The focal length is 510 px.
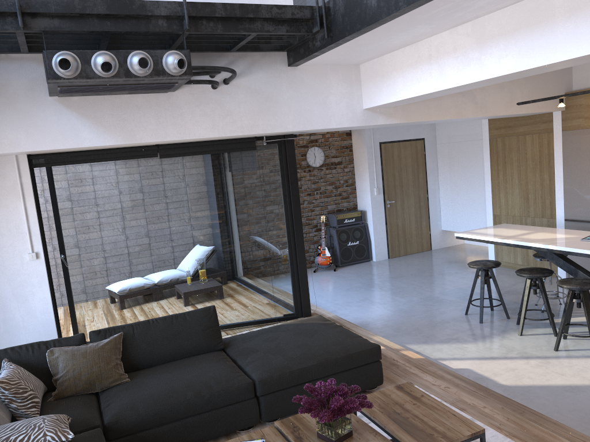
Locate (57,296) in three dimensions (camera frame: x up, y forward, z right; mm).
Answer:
(-1000, 7521, -3491)

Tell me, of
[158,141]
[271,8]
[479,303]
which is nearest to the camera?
[271,8]

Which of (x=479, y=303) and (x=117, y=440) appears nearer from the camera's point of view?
(x=117, y=440)

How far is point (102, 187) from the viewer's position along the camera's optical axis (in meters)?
5.35

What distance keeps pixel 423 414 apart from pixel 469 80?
8.29ft

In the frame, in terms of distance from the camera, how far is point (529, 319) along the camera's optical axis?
201 inches

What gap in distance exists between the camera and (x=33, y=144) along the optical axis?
4056 millimetres

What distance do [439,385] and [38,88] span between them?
3862 millimetres

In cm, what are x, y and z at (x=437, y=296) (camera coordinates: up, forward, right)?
(-90, 675, 188)

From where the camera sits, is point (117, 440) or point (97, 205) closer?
point (117, 440)

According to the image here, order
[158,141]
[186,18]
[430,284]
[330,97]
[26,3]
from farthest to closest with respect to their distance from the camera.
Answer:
[430,284] > [330,97] > [158,141] > [186,18] > [26,3]

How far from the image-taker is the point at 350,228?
9.16 meters

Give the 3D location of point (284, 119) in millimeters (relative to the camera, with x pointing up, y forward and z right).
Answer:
(1058, 4934, -97)

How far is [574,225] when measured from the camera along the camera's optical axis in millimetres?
6654

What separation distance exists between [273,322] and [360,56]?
2.96 meters

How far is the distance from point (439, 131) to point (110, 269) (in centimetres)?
656

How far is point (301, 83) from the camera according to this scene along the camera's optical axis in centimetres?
497

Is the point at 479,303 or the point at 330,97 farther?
the point at 479,303

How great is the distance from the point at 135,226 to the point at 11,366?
92.5 inches

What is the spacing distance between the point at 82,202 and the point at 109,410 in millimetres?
2787

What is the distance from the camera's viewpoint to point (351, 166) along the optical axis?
943cm

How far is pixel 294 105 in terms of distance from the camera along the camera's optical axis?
4.96 metres

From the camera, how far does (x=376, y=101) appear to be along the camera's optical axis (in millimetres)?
5059
